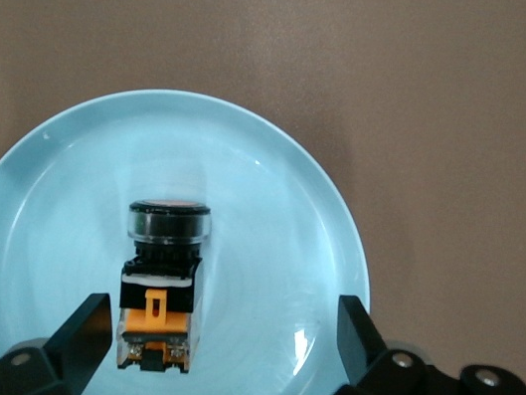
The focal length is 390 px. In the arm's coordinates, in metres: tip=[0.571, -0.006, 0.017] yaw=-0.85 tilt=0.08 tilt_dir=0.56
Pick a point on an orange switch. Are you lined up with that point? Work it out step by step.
Orange switch: at (162, 285)
Going straight down, the gripper lands at: (226, 298)
Error right in the picture ≈ -0.022 m
Error up in the picture ≈ 0.018 m
Picture right, in the arm's axes = (cos(yaw), sin(yaw)) = (cos(-0.85), sin(-0.85)) = (0.660, -0.751)
Picture up, in the arm's axes = (-sin(yaw), cos(yaw)) = (0.751, 0.660)
Move = error right × picture right + error up × picture up = -0.022 × (0.660, -0.751) + 0.018 × (0.751, 0.660) = (-0.001, 0.028) m
Goal = tip + move = (0.571, -0.006) + (-0.001, 0.028) = (0.570, 0.022) m
Distance to move = √((-0.001)² + 0.028²) = 0.028 m
Lined up (within 0.02 m)? 0.028 ≥ 0.02, so no
